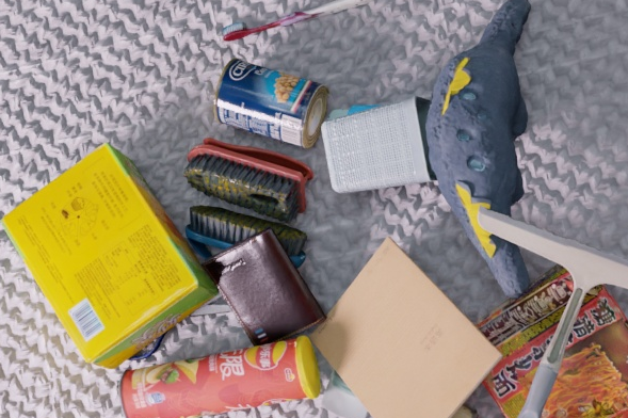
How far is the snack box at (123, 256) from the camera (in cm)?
111.7
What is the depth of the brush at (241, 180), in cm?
111.9
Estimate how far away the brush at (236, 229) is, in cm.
111.5
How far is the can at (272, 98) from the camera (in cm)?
110.8
